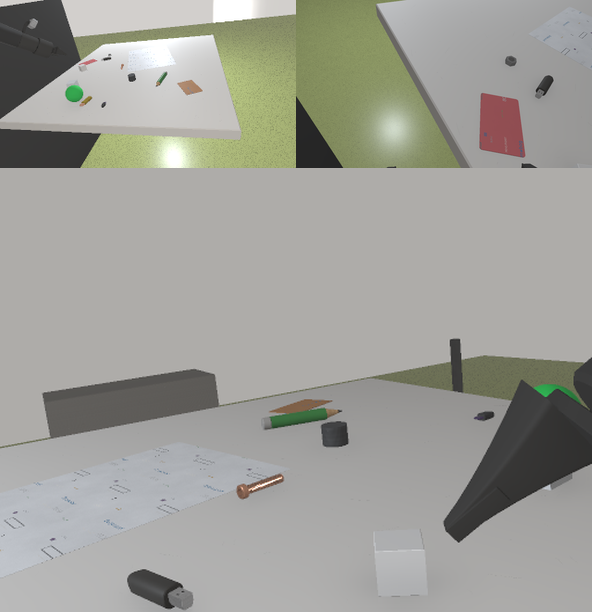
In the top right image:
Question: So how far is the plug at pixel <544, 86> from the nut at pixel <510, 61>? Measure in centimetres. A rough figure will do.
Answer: 7 cm

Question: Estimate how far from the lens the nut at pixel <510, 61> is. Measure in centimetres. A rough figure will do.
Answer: 34 cm

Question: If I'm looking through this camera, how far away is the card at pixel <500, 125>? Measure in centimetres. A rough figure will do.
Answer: 26 cm

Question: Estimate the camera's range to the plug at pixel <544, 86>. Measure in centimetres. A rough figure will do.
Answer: 30 cm

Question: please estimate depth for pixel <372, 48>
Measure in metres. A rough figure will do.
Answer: 1.50 m

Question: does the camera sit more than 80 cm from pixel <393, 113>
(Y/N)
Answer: Y

